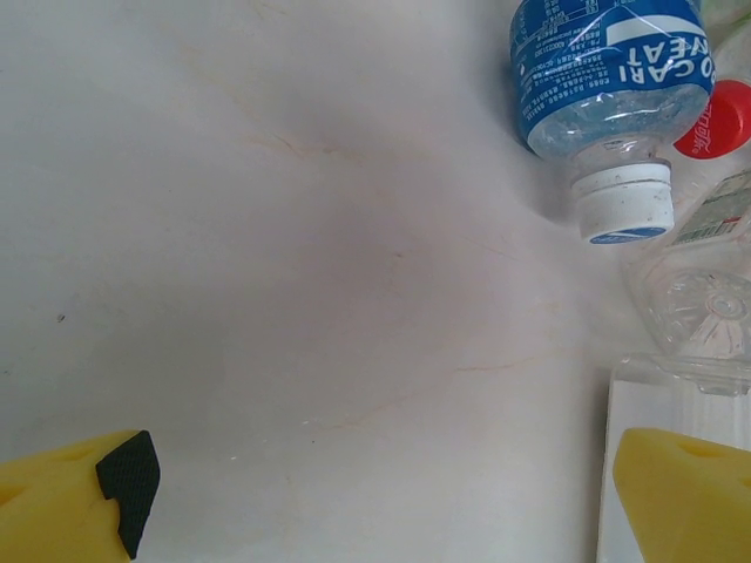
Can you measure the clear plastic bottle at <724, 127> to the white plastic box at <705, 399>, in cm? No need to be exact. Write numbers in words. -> eleven centimetres
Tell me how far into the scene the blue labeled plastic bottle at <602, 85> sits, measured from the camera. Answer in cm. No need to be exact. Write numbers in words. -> fifteen centimetres
